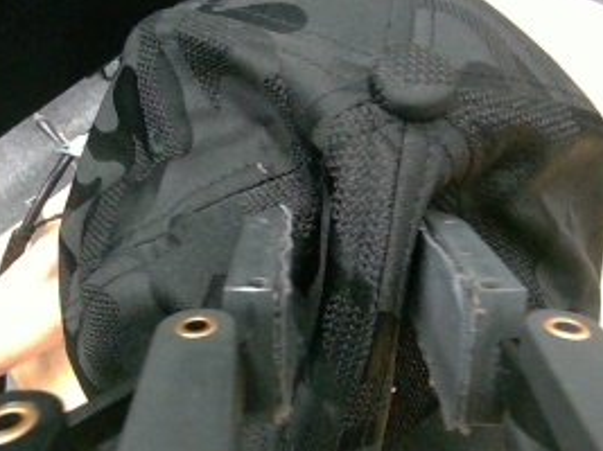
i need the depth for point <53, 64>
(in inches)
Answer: 53.1 in from the camera.
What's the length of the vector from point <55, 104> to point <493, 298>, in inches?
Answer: My estimate is 65.5 in.
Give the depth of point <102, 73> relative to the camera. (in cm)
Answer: 146.3 cm or so.
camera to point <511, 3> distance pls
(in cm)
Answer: I'd estimate 47.7 cm.
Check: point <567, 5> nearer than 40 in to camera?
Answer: yes
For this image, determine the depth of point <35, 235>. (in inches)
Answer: The depth is 13.5 in.
